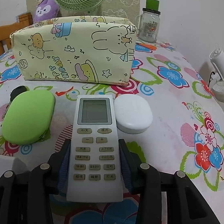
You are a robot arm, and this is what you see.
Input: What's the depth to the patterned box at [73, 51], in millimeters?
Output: 157 millimeters
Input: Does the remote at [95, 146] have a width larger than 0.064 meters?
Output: no
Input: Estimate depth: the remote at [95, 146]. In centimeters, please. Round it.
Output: 11 centimeters
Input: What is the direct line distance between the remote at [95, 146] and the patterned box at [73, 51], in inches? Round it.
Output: 5 inches
